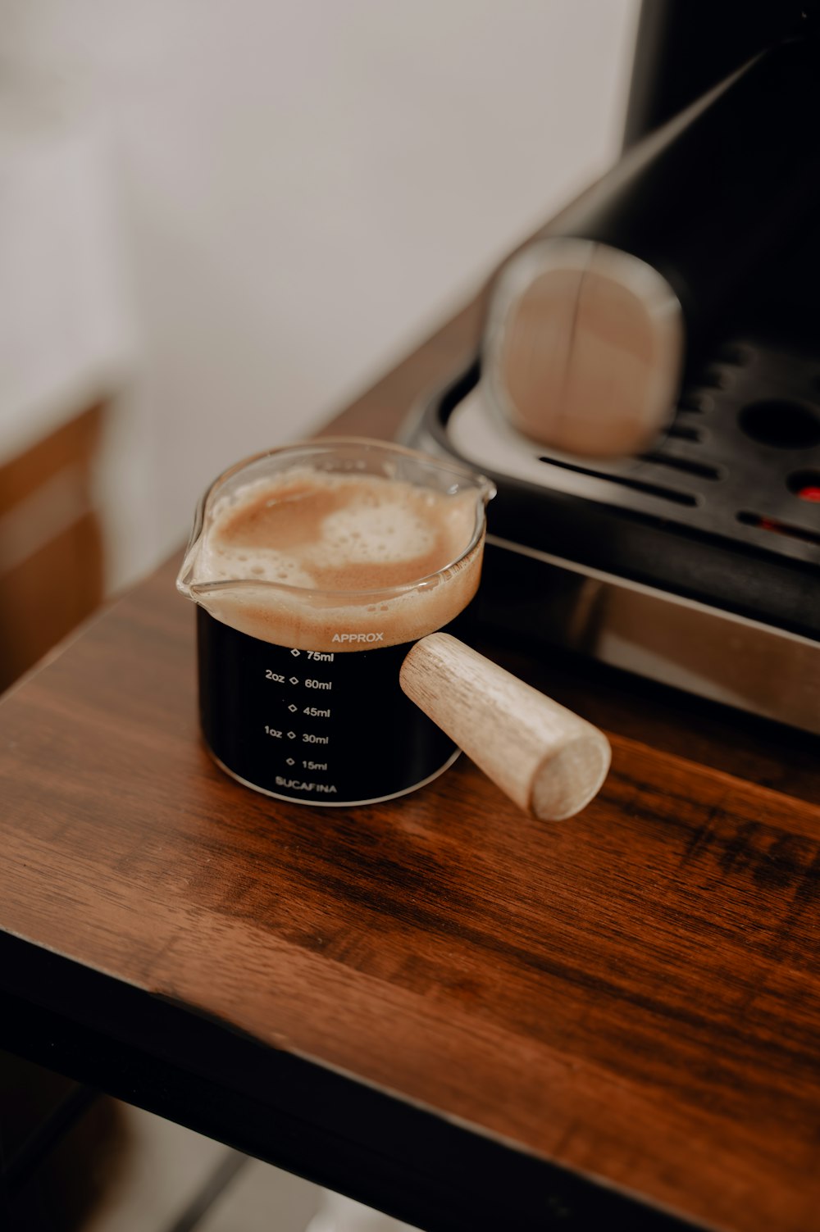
### Please report the distance between the lens and the glass measuring cup at pixel x=330, y=612. No need to be exact.
36 cm

### Depth estimate for pixel x=792, y=751, please. No need to be exact.
42 cm

### what depth is pixel x=748, y=150 at
No need to be exact.
35 cm

### What's the depth to pixel x=262, y=863? No need to be exact.
38 cm

### I want to know how far pixel x=326, y=992 is from the camera. No need to be exact.
35 cm

